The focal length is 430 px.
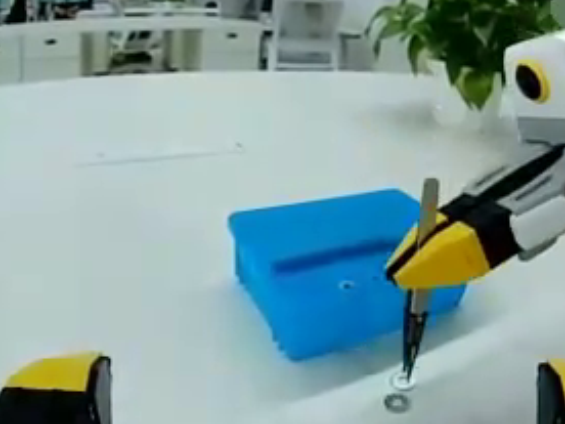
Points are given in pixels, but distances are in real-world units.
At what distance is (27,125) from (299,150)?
0.470 meters

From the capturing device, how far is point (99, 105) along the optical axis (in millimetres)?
770

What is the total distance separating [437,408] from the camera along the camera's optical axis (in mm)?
236

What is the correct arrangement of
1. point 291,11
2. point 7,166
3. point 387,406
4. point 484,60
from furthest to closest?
point 291,11
point 484,60
point 7,166
point 387,406

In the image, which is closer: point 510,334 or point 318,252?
point 510,334

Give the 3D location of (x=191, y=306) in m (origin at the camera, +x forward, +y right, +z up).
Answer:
(0.315, -0.069, -0.071)

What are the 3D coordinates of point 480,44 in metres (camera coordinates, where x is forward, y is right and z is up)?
(0.638, 0.334, 0.281)

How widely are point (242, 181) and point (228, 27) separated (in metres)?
2.351

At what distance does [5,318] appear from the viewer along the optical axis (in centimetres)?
27.0

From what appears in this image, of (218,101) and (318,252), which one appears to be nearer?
(318,252)

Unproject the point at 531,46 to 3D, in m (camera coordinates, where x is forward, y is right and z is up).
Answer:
(0.197, 0.137, 0.089)

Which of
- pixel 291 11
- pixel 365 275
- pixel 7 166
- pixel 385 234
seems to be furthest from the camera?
pixel 291 11

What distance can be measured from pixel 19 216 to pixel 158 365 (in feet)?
0.839

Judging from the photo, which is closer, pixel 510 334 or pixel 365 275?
pixel 510 334

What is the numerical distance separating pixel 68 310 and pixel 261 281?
15.1 cm

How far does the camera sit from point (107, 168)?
51.4 cm

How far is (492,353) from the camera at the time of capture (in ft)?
0.902

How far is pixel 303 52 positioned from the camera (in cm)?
280.3

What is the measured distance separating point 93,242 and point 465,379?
327 millimetres

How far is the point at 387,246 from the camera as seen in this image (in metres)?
0.396

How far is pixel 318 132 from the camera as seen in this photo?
700 mm

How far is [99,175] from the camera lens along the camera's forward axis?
1.641ft

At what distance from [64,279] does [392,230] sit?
0.295 metres
